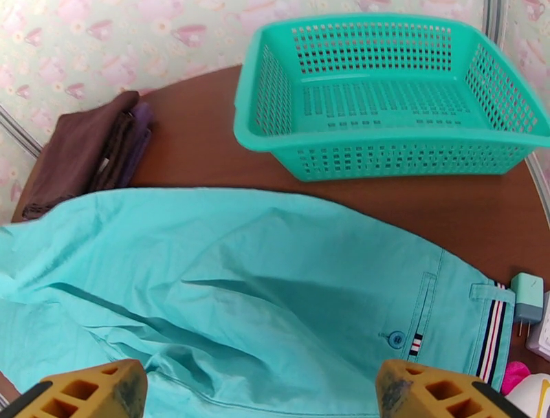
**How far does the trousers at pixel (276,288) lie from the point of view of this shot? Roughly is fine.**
~27 cm.

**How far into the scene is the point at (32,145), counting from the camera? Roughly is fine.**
~62 cm.

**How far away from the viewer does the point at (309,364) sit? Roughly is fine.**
~19 cm.

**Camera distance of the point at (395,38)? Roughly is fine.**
~32 cm.

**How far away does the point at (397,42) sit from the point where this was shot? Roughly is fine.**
~32 cm.

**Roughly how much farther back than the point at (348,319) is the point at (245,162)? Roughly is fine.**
~12 cm.

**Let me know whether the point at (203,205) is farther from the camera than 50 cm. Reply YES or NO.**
NO.

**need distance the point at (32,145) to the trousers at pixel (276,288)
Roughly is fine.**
~87 cm.

